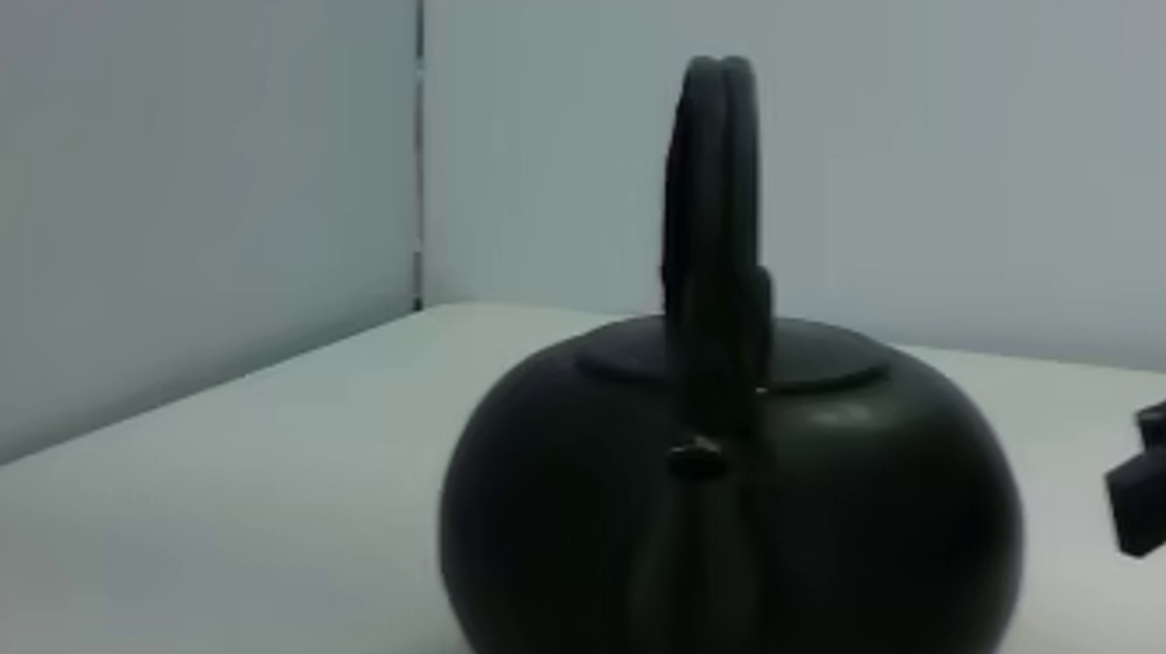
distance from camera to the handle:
17.6 in
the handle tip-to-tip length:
3.3 in
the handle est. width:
0.8 in
